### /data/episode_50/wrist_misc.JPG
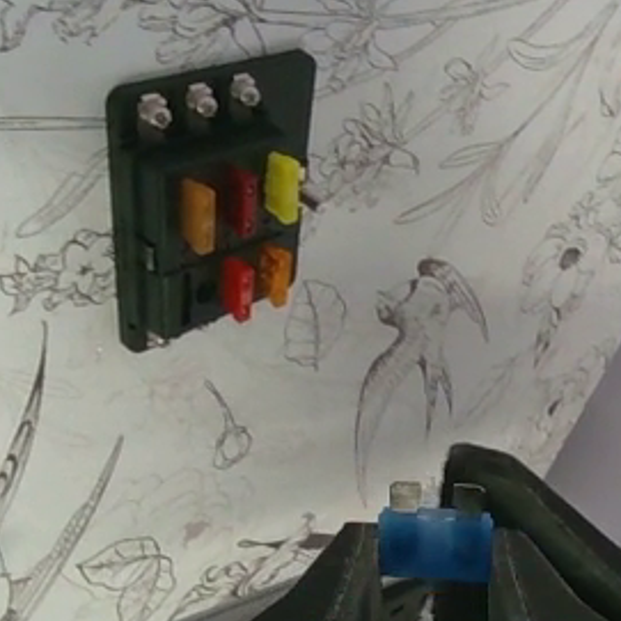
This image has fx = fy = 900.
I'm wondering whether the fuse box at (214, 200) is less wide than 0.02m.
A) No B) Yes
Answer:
A
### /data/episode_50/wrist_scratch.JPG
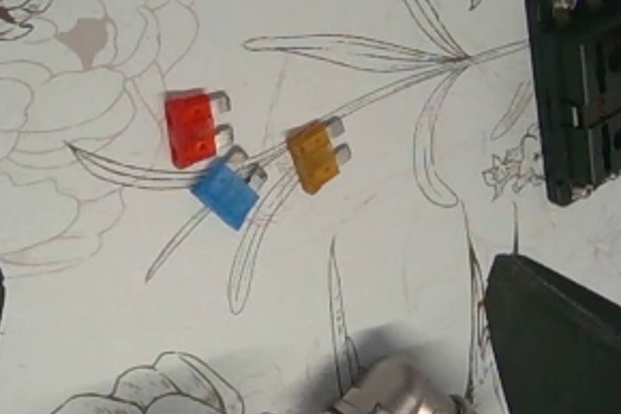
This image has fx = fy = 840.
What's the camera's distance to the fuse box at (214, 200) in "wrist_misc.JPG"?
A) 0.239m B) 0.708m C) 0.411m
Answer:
A
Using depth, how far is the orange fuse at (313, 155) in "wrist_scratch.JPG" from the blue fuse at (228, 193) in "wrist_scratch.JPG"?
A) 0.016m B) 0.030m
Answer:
B
